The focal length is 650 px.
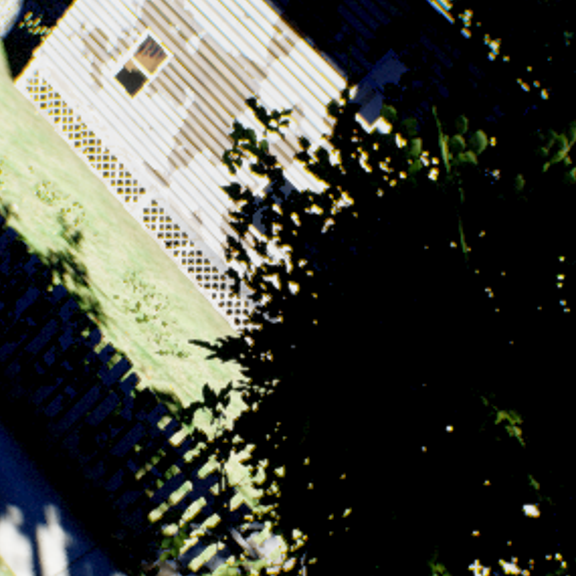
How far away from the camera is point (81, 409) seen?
5957mm

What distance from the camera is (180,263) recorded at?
16695 millimetres

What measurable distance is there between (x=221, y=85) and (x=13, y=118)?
5.09 m

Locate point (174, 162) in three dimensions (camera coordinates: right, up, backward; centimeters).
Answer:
(-298, 312, -1672)

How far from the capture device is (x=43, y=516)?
516 cm

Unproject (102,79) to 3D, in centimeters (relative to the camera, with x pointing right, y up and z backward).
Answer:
(-497, 538, -1720)

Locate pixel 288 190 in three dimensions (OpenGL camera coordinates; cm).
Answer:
(-18, 370, -2641)

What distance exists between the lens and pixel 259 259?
16197 millimetres

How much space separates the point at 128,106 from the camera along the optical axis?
17021mm

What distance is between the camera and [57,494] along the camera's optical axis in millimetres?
5549

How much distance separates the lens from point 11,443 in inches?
219

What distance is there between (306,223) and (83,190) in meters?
12.9

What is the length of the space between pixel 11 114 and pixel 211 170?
16.2 ft

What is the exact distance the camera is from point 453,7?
10.7 feet

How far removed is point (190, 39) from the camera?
1679cm
